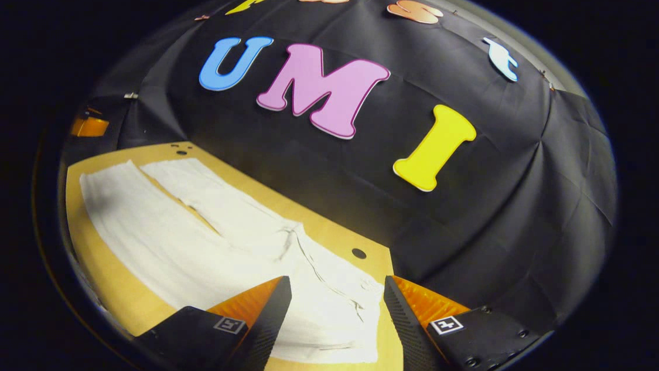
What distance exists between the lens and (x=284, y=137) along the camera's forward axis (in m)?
0.568

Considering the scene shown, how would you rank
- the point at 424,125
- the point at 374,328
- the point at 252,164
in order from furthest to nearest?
the point at 252,164 > the point at 424,125 > the point at 374,328

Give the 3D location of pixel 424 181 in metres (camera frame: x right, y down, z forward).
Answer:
(0.294, -0.016, 0.527)

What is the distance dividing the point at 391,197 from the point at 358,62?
19.14 inches

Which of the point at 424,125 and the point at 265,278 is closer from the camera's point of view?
the point at 265,278

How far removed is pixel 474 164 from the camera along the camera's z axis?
0.466 m

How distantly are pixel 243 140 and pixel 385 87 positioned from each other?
0.501 m

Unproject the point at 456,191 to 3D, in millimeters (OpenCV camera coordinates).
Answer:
(408, 16, 509)

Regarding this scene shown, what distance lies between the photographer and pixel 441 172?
1.651 ft

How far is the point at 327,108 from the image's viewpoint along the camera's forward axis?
1.646ft

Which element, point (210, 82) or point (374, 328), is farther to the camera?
point (210, 82)

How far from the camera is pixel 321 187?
0.615m

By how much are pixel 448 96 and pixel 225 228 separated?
2.371 feet

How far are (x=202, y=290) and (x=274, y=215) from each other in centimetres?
34.3

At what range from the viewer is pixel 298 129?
21.59 inches

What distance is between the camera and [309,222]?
1.999 feet

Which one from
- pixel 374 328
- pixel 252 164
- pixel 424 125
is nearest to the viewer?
pixel 374 328

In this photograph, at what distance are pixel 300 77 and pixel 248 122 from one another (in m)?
0.245

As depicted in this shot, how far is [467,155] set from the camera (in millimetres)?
463

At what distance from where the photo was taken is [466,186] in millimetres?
493

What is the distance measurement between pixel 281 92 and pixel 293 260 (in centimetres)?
53.6

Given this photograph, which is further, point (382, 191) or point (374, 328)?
point (382, 191)

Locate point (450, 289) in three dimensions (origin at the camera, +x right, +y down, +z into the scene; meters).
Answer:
(0.441, 0.423, 0.481)
